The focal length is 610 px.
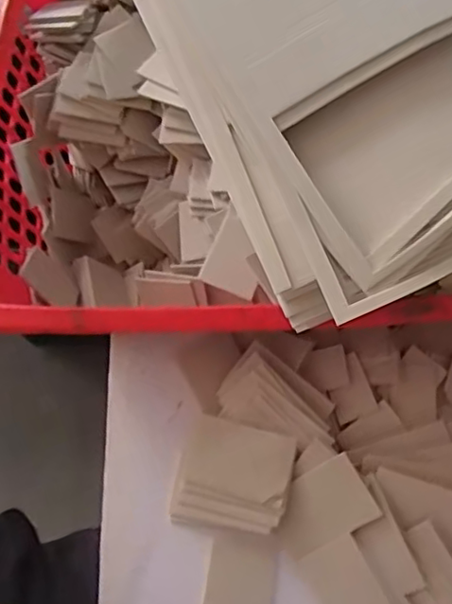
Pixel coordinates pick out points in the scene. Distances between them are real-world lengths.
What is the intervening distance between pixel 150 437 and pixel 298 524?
144mm

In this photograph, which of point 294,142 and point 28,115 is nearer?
point 294,142

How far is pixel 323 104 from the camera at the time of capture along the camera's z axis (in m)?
0.361

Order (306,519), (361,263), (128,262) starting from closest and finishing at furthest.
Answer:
(361,263) < (306,519) < (128,262)

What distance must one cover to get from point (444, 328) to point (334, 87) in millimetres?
278

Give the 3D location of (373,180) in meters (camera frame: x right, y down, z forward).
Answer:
(0.091, -0.076, 0.360)

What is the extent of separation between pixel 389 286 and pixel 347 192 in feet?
0.213

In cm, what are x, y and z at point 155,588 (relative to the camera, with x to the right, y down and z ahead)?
(-5.1, 22.0, 51.6)

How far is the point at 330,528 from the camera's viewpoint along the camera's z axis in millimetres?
488

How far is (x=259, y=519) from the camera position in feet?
1.642

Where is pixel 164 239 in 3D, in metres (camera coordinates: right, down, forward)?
(-0.049, -0.056, 0.517)

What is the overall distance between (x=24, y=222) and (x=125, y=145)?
0.339ft

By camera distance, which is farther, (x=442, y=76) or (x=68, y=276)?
(x=68, y=276)

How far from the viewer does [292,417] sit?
0.507m

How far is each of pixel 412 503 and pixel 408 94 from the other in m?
0.309

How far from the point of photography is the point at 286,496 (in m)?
0.502

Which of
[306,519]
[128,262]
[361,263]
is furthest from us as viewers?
[128,262]

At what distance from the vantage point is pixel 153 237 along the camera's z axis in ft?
1.714

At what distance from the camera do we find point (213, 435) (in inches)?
20.82

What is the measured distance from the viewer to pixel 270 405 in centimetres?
51.4

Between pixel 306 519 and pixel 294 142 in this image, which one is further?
pixel 306 519

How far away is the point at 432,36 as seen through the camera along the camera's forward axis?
0.350 meters

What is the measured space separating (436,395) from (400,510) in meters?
0.099
